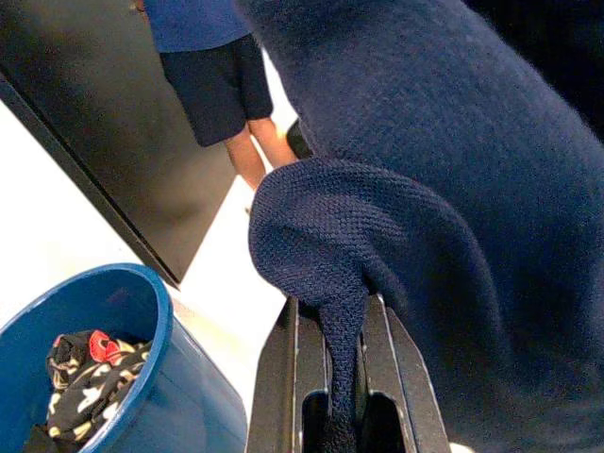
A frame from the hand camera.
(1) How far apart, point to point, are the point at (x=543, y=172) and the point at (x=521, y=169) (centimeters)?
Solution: 0.5 centimeters
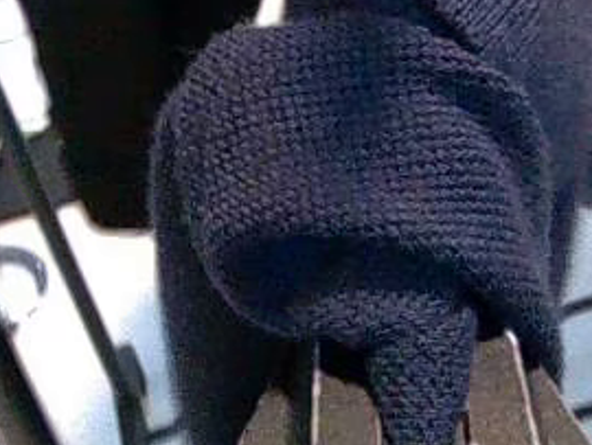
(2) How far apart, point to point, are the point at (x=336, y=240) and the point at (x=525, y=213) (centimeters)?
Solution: 2.1 centimeters
